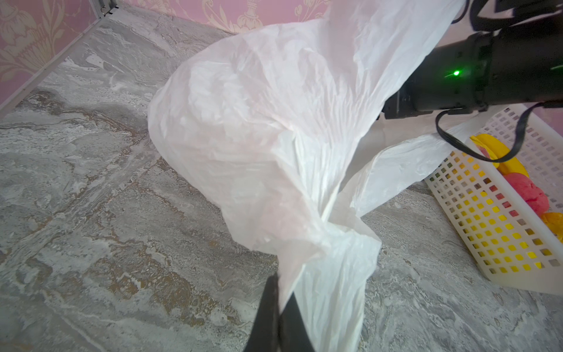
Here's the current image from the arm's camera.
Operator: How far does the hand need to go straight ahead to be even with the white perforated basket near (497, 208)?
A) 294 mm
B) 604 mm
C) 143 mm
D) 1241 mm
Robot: C) 143 mm
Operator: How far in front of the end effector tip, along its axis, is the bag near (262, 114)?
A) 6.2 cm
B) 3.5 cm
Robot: A) 6.2 cm
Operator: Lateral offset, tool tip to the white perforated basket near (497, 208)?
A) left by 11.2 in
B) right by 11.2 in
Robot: B) right by 11.2 in
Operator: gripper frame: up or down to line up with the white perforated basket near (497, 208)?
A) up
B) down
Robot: B) down
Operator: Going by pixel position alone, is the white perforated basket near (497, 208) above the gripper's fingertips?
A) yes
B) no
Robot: A) yes
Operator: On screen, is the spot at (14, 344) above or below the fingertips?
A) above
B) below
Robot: B) below
